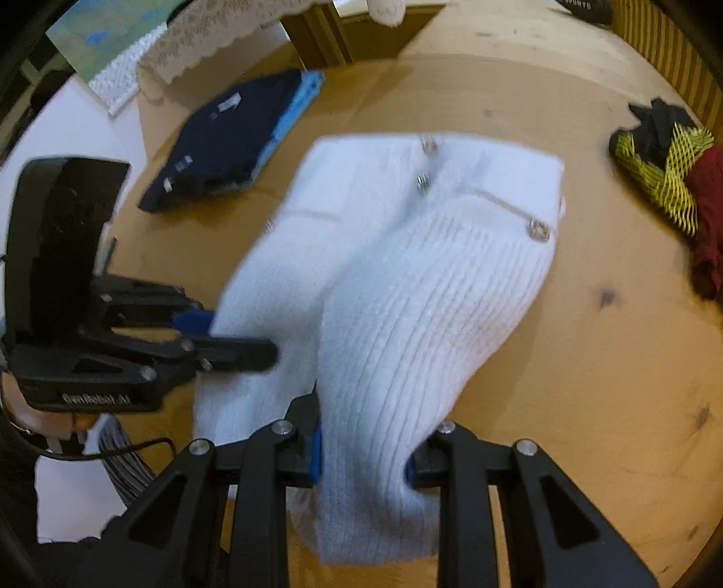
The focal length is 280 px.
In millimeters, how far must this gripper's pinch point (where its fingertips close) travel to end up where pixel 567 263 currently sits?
149

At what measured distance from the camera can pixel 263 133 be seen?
0.987 feet

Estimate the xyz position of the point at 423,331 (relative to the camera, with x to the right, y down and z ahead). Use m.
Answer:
(0.019, 0.009, 0.084)

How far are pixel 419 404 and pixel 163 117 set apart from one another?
3.353 feet

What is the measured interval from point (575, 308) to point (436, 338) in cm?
11.9

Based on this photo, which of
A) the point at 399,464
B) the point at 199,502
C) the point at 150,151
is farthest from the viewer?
the point at 150,151

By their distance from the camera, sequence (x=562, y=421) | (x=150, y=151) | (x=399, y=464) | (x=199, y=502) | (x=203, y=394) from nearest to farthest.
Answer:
(x=199, y=502), (x=399, y=464), (x=562, y=421), (x=203, y=394), (x=150, y=151)

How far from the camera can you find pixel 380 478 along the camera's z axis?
7.1 cm

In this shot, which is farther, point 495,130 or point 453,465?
point 495,130

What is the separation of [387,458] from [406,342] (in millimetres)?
36

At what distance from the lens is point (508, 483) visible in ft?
0.198

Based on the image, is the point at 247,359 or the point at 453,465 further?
the point at 247,359

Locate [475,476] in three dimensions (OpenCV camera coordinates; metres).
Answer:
(0.029, 0.044, 0.055)

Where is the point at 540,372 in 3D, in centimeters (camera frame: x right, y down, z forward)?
(10.0, 3.9, 12.8)

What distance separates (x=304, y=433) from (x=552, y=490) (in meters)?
0.075

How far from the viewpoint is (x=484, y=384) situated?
0.457 feet

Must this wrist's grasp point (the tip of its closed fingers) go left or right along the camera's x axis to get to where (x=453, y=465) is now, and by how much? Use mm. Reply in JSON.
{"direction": "right", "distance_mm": 23}

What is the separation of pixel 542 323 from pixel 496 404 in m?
0.054

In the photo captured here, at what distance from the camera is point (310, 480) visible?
0.211ft

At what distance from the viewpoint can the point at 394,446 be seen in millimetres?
72

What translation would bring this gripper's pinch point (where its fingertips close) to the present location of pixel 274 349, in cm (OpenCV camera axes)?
(-5.0, -0.9, 2.3)

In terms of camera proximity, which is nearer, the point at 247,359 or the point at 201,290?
the point at 247,359

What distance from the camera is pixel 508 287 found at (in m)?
0.095

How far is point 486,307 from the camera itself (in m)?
0.091

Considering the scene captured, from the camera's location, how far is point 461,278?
91 mm

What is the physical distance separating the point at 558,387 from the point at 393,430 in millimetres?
112

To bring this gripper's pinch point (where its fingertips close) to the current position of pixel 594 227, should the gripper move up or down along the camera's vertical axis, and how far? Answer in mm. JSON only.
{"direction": "up", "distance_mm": 92}
